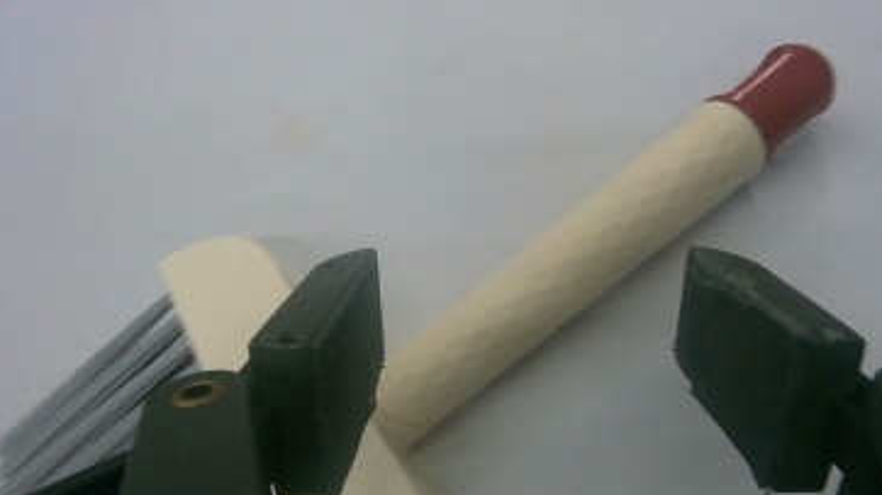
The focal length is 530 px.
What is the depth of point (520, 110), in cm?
18.0
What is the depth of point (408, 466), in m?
0.13
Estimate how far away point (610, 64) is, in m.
0.18
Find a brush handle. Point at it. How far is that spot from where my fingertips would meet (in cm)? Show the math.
Where the fingertips would meet: at (535, 320), depth ≈ 11.2 cm
Brush handle: at (707, 157), depth ≈ 13.4 cm
Forward = object depth - fingertip depth = 13.4 - 11.2 = 2.2 cm
Right of the fingertips ≈ 4.5 cm
Down from the fingertips ≈ -4.0 cm
Total distance = √(forward² + right² + down²) = √(2.2² + 4.5² + (-4.0)²) = 6.4 cm
